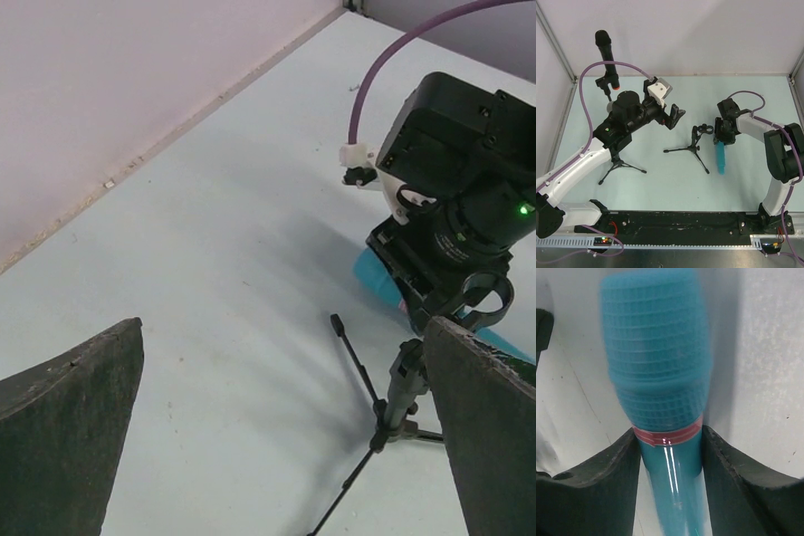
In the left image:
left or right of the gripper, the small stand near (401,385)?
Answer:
Hmm, right.
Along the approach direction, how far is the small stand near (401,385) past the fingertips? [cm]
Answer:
About 5.4 cm along the axis.
